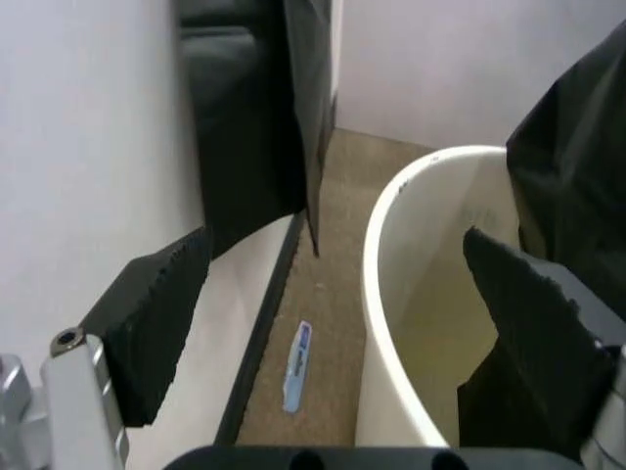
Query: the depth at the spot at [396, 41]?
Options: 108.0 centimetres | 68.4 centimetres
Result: 68.4 centimetres
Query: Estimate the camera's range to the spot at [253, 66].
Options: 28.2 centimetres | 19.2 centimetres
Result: 19.2 centimetres
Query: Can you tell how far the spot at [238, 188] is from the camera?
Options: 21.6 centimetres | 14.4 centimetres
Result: 21.6 centimetres
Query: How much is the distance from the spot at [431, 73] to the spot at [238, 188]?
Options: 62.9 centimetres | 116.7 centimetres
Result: 62.9 centimetres
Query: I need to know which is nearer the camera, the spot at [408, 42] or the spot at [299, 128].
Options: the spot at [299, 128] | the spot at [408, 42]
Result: the spot at [299, 128]
